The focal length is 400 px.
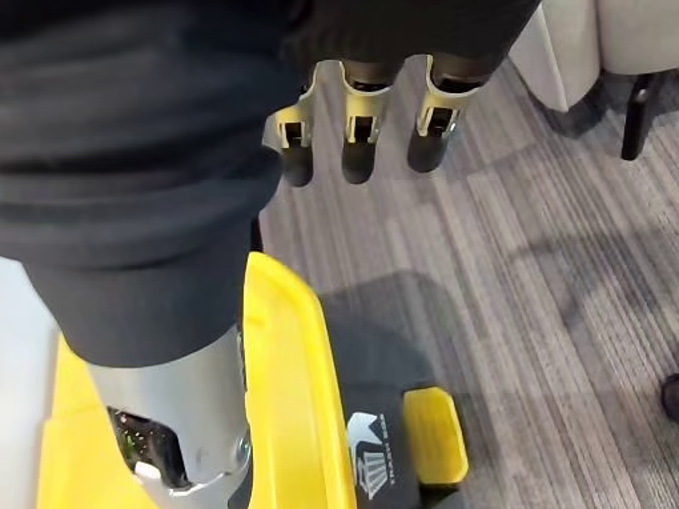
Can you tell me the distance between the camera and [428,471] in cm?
55.1

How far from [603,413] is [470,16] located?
59.5 centimetres

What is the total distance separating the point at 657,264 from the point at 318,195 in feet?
1.843

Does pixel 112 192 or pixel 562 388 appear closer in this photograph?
pixel 112 192

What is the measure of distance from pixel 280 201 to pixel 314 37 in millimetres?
866

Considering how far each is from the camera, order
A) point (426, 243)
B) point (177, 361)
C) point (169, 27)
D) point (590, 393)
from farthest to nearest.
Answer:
point (426, 243)
point (590, 393)
point (177, 361)
point (169, 27)

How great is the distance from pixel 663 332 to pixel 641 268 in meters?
0.084

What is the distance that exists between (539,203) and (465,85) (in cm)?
58.0

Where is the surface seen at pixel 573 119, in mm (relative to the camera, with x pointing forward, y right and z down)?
(664, 357, -208)

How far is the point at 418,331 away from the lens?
662 millimetres

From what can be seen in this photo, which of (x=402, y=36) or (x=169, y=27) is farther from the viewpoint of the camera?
(x=402, y=36)

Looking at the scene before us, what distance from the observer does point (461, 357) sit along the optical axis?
61.8cm

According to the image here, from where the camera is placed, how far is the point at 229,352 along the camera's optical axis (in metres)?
0.071

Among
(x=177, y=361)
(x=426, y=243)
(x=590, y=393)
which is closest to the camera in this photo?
(x=177, y=361)

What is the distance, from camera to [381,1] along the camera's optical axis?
0.220 ft

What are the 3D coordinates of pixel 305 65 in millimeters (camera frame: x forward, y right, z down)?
(84, -7, -39)

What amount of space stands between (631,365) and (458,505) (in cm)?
28.3

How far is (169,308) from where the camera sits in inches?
2.31

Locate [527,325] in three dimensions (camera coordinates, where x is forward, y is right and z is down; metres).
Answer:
(0.596, 0.262, 0.100)

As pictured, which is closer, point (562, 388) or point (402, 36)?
point (402, 36)

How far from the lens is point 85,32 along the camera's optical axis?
0.040 m

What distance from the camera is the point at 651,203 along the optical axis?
58.5 centimetres

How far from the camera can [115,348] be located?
0.197 feet
